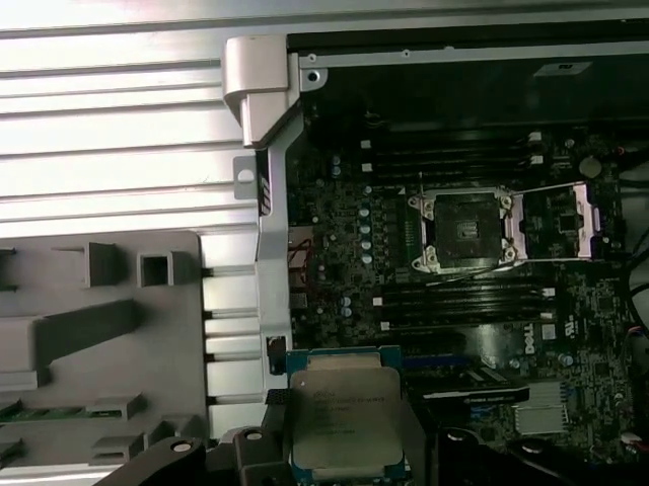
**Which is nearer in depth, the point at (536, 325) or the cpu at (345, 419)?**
cpu at (345, 419)

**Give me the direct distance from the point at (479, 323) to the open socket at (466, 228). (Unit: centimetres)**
8.5

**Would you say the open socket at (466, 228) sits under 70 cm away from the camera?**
yes

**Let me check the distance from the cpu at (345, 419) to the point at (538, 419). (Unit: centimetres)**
27.7

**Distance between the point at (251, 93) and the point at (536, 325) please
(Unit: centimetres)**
31.0

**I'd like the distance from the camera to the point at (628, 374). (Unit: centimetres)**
35.5

